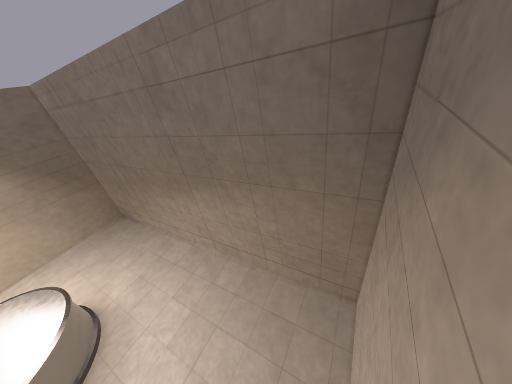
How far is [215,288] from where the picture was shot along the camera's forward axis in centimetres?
308.2

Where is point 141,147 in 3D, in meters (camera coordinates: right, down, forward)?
(-1.890, -0.735, 2.978)

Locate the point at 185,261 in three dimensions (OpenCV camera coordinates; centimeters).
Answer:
(-143.6, 141.5, 367.3)

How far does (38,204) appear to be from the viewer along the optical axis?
407.1cm

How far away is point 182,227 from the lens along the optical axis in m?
3.99

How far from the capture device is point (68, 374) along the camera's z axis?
222.3 centimetres

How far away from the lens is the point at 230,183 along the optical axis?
2.42m

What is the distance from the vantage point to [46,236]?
4.25m

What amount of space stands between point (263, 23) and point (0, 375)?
169.17 inches

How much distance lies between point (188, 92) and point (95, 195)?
4.89 metres

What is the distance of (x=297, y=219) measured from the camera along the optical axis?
2.20 metres

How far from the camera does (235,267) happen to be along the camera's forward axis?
3360mm

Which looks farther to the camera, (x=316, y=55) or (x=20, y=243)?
(x=20, y=243)

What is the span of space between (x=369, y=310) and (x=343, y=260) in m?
0.75

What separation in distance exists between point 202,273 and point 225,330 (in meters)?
1.10

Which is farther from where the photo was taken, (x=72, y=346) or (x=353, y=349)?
(x=72, y=346)

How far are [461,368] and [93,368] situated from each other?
3.88m

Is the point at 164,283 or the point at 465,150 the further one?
the point at 164,283

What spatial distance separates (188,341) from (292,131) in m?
3.04

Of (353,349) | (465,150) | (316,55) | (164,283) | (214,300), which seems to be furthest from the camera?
(164,283)

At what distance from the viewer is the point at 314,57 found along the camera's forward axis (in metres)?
1.26

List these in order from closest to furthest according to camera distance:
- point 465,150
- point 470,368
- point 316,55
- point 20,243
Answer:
point 470,368 → point 465,150 → point 316,55 → point 20,243

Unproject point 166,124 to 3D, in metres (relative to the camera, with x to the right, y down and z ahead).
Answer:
(-1.180, -0.890, 2.378)
